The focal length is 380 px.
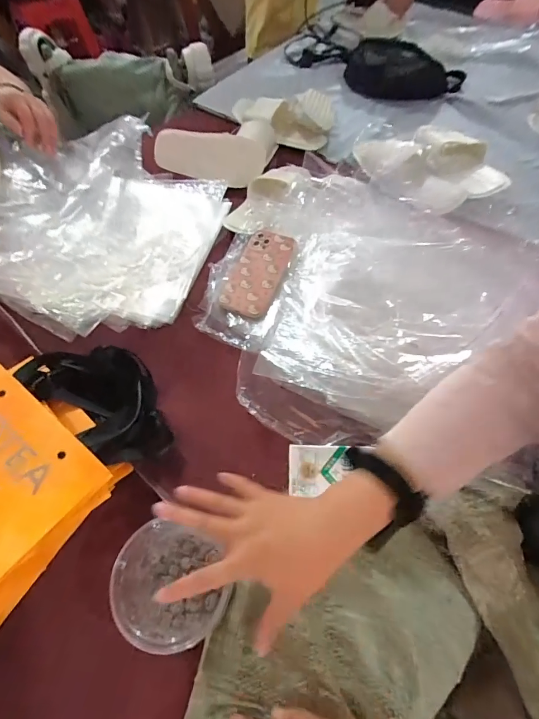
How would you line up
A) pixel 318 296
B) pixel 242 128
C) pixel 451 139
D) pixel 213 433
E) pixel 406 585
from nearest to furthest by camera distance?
pixel 406 585 → pixel 213 433 → pixel 318 296 → pixel 451 139 → pixel 242 128

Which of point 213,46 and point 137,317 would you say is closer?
point 137,317

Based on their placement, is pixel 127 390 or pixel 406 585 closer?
pixel 406 585

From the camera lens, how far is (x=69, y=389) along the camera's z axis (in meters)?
0.482

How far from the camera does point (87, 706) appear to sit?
1.384ft

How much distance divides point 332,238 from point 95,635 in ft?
2.105

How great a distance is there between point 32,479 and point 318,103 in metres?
0.941

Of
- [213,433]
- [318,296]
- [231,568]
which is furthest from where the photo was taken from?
[318,296]

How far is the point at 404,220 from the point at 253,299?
0.283m

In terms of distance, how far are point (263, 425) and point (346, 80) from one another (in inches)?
36.70

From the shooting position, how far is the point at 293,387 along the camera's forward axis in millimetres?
526

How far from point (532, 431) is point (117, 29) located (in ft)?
6.655

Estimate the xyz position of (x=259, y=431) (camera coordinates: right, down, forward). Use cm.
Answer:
(-1.4, 9.5, 50.7)

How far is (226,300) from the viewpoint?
0.610m

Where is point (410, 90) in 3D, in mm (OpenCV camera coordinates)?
(333, -638, 909)

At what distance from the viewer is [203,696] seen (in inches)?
14.74

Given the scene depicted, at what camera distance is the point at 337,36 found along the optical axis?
1020 millimetres

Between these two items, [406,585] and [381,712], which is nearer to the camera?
[381,712]

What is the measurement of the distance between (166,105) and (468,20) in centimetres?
81.6

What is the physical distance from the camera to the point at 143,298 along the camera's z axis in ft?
1.939

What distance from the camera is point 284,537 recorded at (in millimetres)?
317

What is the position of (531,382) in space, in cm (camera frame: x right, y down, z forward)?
(20.5, 1.8, 30.3)

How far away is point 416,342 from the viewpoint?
0.531m
